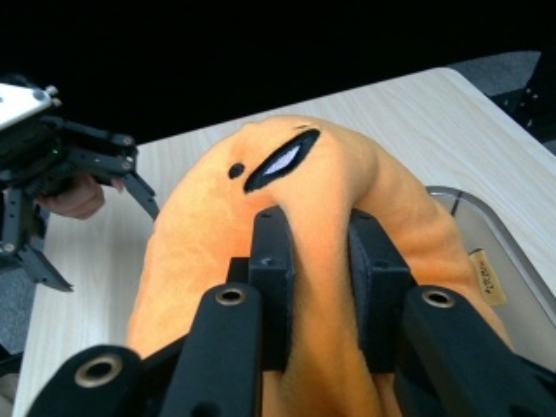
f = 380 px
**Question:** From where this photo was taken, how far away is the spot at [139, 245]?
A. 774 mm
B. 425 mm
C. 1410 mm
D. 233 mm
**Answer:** B.

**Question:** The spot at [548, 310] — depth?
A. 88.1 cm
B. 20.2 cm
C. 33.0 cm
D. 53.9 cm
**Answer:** B.

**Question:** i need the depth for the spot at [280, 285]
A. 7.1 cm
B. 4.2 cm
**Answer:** A.

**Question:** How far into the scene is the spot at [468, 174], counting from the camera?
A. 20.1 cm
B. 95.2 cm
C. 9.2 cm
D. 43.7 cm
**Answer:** D.

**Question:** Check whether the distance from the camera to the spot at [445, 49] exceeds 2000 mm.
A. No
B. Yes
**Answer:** A.

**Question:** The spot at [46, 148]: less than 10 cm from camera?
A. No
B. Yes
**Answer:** A.

